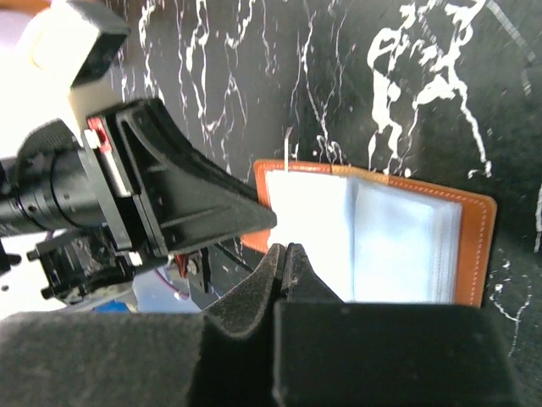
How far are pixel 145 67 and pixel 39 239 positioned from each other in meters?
0.231

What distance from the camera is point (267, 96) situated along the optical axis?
0.896 ft

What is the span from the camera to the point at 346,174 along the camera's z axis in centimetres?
22.6

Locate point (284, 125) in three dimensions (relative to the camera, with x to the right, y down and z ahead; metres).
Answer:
(0.011, -0.056, 0.265)

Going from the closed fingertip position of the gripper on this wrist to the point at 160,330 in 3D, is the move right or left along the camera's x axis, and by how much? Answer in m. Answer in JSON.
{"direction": "left", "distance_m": 0.016}

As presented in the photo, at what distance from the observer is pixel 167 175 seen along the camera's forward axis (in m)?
0.249

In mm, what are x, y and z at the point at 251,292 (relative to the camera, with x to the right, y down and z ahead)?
(-5, 22, 91)

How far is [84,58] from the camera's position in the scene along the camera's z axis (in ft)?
0.707

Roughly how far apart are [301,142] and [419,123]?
9.3 cm

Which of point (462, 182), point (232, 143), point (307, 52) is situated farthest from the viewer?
point (232, 143)

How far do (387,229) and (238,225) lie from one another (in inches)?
4.36

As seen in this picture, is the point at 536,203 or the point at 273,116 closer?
the point at 536,203

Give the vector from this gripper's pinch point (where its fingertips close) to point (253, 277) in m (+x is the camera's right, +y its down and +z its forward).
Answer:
(-0.011, 0.002, -0.045)

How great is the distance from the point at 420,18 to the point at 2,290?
0.455m

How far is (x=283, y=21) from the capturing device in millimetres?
240

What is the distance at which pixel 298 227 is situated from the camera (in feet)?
0.852

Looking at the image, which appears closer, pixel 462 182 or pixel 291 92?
pixel 462 182

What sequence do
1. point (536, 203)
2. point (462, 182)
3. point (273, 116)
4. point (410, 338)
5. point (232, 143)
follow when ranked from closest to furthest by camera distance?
point (410, 338)
point (536, 203)
point (462, 182)
point (273, 116)
point (232, 143)

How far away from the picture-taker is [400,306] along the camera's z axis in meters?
0.032

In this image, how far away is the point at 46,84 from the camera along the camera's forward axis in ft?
0.727

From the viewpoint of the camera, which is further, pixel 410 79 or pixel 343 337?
pixel 410 79

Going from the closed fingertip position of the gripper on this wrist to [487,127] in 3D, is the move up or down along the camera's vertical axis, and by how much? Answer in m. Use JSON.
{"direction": "up", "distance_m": 0.053}

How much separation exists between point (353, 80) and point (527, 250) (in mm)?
125

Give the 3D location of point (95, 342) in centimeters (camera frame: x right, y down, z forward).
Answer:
(-1.5, 1.2, 3.3)

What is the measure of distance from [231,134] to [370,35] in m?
0.163

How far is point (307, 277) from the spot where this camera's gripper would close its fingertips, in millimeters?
49

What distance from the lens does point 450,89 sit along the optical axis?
0.537 feet
